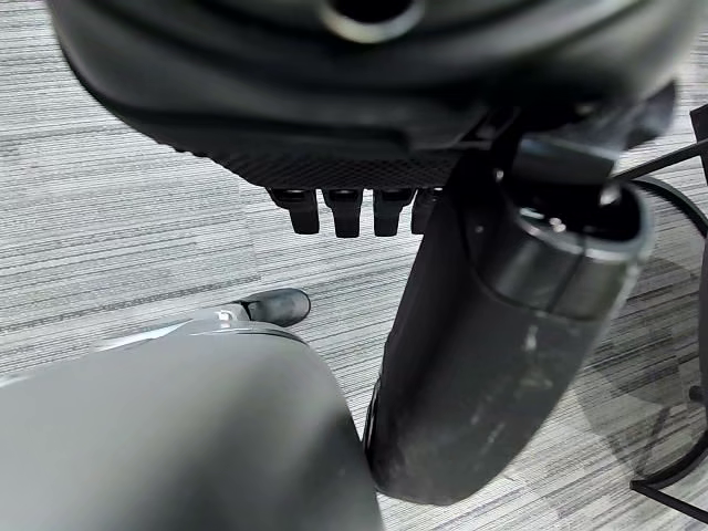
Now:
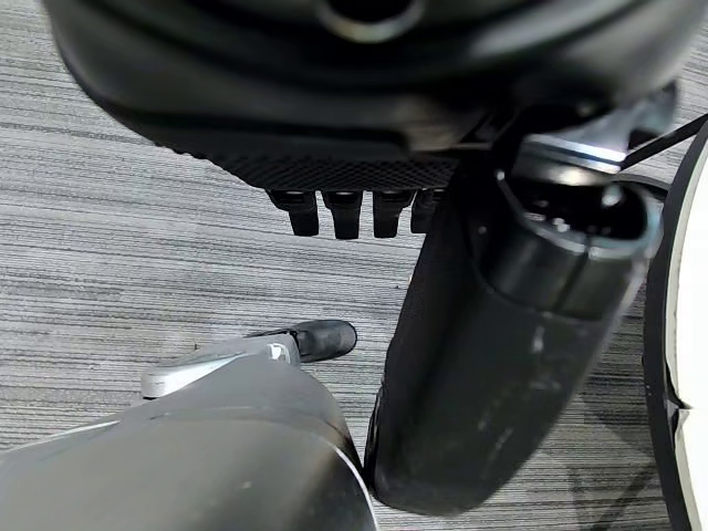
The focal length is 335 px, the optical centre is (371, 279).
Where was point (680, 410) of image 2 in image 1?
out of view
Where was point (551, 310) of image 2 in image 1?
on the gripper
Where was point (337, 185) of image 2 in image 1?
on the gripper
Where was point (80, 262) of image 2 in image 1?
hidden
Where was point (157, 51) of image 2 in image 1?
on the gripper
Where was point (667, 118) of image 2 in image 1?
on the gripper
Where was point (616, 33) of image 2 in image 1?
on the gripper
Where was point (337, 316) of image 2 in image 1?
hidden
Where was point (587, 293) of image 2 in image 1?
on the gripper
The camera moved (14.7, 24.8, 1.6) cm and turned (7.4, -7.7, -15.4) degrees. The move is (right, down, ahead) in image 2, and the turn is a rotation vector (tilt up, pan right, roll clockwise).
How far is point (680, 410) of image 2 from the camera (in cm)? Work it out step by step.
Match in image 1: out of view, so can't triangulate
Depth by eye ≈ 29.4 cm
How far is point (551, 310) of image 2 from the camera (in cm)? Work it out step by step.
Match in image 1: it moves with the camera, so can't triangulate
Depth by eye ≈ 5.0 cm
